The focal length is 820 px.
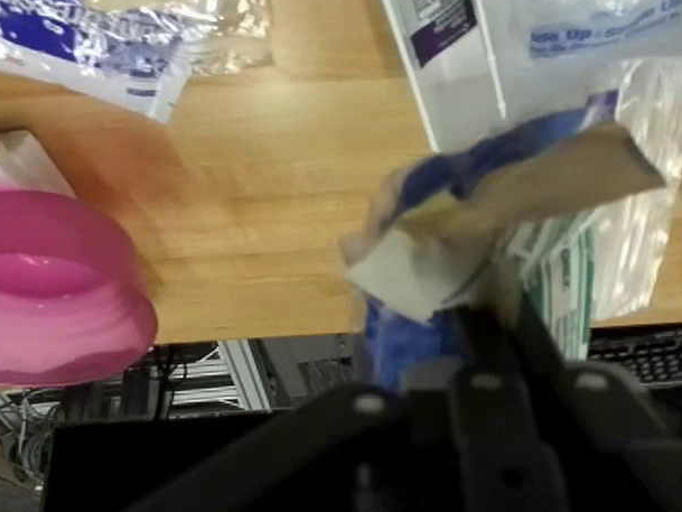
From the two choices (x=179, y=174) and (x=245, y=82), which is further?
(x=179, y=174)

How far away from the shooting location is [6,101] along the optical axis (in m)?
0.369

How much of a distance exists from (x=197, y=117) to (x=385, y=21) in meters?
0.100

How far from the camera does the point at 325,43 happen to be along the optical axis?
0.355 metres

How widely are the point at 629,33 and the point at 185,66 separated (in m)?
0.184

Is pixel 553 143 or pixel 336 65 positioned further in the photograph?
pixel 336 65

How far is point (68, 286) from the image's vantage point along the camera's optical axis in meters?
0.433

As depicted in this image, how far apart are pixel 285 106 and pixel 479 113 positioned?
0.300 ft

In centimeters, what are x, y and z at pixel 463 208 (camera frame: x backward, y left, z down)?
(-14.9, -2.2, -0.9)

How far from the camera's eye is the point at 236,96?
378 mm

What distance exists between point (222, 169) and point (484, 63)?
5.59 inches

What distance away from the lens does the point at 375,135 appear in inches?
15.87

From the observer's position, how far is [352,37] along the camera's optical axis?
352 mm

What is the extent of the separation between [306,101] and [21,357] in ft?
0.676

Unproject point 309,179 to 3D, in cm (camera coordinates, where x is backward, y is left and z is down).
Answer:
(-42.9, 1.6, -4.0)

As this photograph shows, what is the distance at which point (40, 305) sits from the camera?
0.439 m

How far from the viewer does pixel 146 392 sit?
2258mm

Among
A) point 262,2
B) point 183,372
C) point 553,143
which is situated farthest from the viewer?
point 183,372

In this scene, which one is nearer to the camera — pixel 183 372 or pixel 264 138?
pixel 264 138

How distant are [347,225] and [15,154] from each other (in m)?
0.179

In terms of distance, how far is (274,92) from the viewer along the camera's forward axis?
1.237 feet

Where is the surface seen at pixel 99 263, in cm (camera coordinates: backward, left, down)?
(-35.8, 10.5, 0.3)

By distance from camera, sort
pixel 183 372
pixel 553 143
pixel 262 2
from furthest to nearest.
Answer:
pixel 183 372 → pixel 262 2 → pixel 553 143
